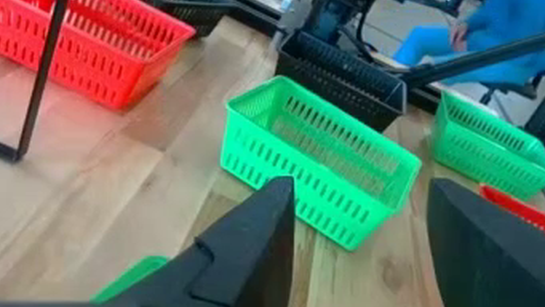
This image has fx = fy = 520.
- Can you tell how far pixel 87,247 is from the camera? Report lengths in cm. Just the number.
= 31.6
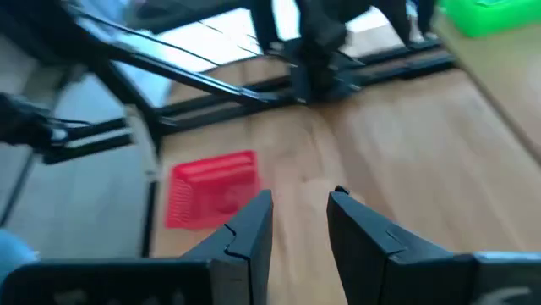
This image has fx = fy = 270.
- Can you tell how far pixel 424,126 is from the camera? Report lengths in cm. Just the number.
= 49.1
